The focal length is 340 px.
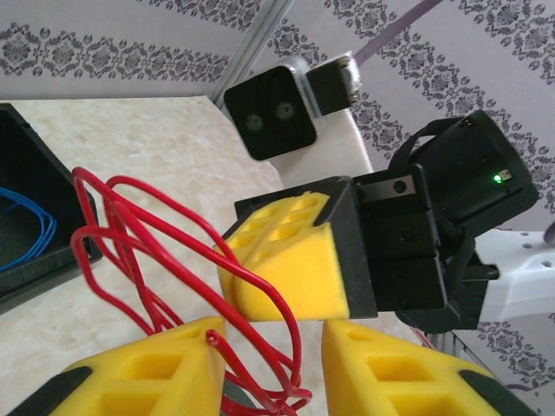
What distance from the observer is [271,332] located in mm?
457

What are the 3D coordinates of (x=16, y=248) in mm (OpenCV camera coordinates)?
(-251, 37, 332)

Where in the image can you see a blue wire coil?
(26, 221)

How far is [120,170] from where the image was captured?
48.9 centimetres

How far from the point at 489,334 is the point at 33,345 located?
0.801 metres

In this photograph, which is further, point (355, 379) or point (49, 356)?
point (49, 356)

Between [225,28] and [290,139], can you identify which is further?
[225,28]

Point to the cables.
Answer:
[295, 341]

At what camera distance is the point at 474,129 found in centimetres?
21.0

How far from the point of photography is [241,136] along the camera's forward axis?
0.182 metres

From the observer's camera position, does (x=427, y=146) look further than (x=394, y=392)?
Yes

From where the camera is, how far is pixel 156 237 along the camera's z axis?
0.450 m

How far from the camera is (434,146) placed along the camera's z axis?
0.223 m

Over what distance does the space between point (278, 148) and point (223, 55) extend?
65.1 cm

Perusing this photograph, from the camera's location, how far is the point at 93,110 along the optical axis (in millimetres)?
538

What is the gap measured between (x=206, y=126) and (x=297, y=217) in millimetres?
621

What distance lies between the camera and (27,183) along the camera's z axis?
36.3cm

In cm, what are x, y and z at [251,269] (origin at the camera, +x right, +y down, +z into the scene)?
(-0.6, 1.9, 10.9)

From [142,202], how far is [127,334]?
0.191 metres
